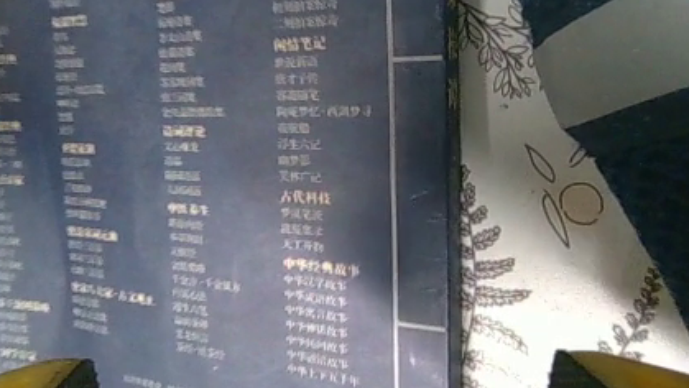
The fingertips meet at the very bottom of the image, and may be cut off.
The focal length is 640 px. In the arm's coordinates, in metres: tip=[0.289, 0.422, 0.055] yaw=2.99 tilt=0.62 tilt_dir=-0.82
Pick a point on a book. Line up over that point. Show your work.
Book: at (198, 76)
Going straight down, the gripper lands at: (404, 318)
Gap right in the picture ≈ -0.045 m
Gap up in the picture ≈ 0.047 m
Picture right, in the arm's axes = (cos(yaw), sin(yaw)) = (cos(2.99), sin(2.99)) = (-0.989, 0.151)
Picture up, in the arm's axes = (-sin(yaw), cos(yaw)) = (-0.151, -0.989)
Move = gap right * picture right + gap up * picture up = -0.045 * (-0.989, 0.151) + 0.047 * (-0.151, -0.989) = (0.037, -0.053) m
Goal = tip + move = (0.289, 0.422) + (0.037, -0.053) = (0.326, 0.369) m
Length of the move = sqrt(0.037^2 + (-0.053)^2) = 0.065 m
Already lined up (within 0.02 m)? 0.065 >= 0.02, so no
